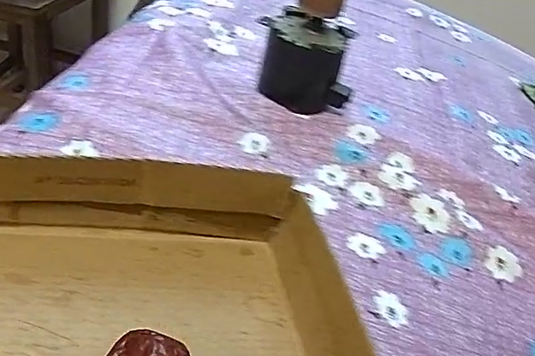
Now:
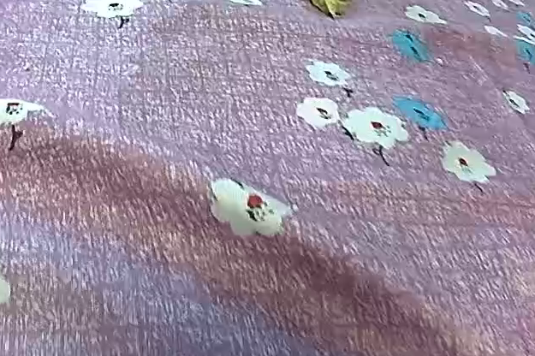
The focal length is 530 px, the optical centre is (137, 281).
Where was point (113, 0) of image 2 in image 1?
[504, 149]
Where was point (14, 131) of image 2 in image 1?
[513, 205]
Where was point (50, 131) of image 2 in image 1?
[528, 211]
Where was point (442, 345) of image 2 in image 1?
out of view
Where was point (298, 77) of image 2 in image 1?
out of view
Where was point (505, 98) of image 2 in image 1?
out of view
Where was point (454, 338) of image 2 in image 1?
out of view
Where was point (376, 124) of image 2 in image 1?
out of view
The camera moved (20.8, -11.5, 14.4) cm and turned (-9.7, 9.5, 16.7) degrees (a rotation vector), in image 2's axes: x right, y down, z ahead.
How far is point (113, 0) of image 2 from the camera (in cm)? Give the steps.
Same point in image 1: (504, 149)
Lens distortion: too large to triangulate
Estimated depth ≈ 22.5 cm
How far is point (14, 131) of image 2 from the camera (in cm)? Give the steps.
Same point in image 1: (513, 205)
Lens distortion: too large to triangulate
Estimated depth ≈ 15.8 cm
